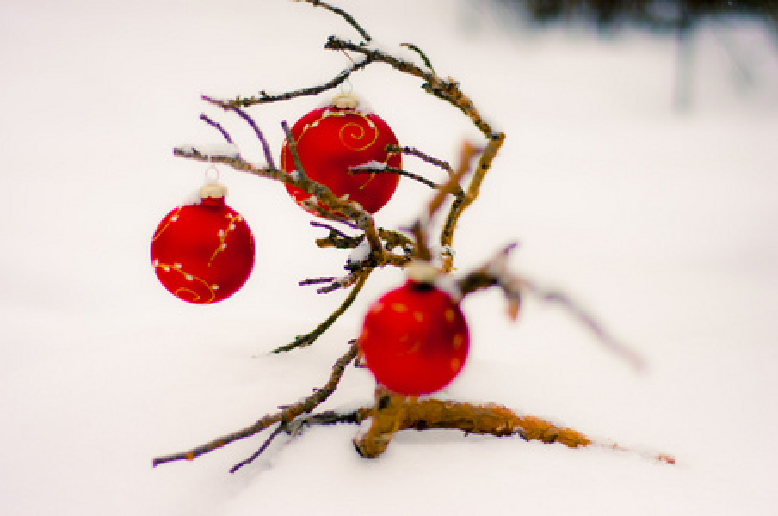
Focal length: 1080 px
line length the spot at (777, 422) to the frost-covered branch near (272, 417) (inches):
15.9
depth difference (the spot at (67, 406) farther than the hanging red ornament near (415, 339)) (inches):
8.6
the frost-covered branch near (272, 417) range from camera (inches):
25.3
